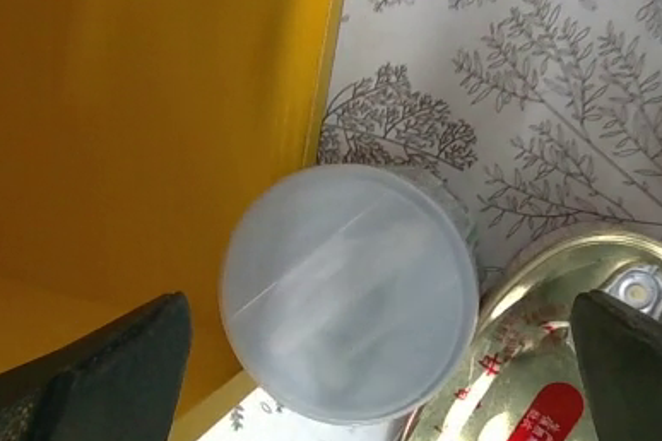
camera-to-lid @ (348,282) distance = 169 millimeters.
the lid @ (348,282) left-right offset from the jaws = Left 9 millimeters.
